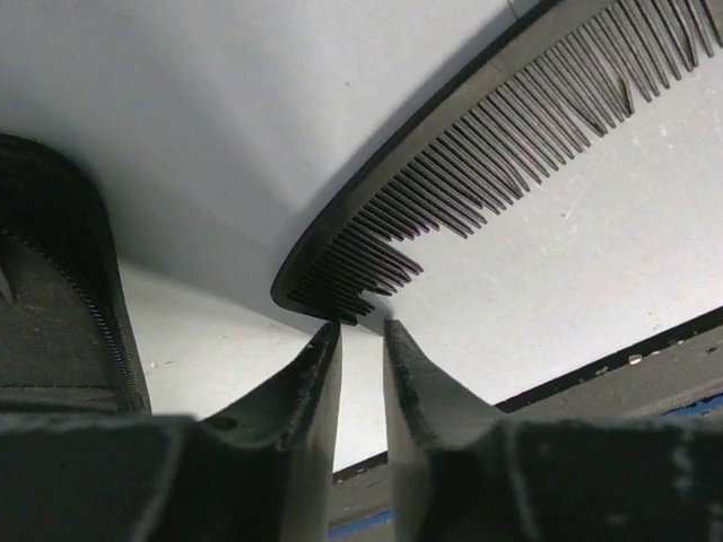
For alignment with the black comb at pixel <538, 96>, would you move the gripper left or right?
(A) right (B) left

(A)

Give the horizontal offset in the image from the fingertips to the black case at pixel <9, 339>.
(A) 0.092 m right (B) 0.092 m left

(B)

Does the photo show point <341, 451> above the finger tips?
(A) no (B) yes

(A)

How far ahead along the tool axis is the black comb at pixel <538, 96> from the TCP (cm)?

0.9 cm.

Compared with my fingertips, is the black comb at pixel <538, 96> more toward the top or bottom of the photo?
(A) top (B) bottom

(A)

